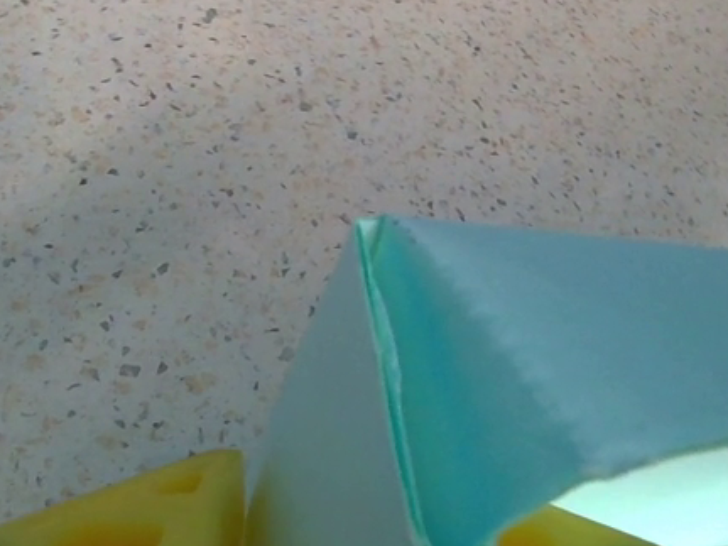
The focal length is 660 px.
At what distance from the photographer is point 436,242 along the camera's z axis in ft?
0.265

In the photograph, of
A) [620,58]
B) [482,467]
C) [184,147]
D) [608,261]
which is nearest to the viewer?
[482,467]

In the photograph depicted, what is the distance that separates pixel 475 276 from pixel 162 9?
0.170m

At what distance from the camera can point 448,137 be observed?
0.227m

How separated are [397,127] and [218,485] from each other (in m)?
0.163

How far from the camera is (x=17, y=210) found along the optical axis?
0.518ft

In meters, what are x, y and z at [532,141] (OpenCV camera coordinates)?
(0.061, -0.048, 0.243)

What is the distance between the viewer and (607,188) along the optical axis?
24.8 centimetres

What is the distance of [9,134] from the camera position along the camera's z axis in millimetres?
165

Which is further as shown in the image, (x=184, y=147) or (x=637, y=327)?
(x=184, y=147)

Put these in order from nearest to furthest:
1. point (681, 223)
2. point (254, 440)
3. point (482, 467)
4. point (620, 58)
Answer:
point (482, 467)
point (254, 440)
point (681, 223)
point (620, 58)

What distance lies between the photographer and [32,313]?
0.150m

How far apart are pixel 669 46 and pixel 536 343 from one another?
287 mm

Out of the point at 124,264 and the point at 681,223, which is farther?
the point at 681,223

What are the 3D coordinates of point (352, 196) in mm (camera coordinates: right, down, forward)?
(-4, -23, 201)

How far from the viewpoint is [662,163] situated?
0.266 m

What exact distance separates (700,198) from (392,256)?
0.224 metres

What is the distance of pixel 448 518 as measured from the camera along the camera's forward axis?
6.4cm

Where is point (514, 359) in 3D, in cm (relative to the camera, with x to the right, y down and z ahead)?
(1.4, 0.8, 6.4)

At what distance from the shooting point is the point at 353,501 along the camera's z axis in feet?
0.231

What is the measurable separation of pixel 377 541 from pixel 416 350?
20 millimetres

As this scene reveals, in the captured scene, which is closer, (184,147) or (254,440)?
(254,440)

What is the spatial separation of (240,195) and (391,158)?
5.4cm
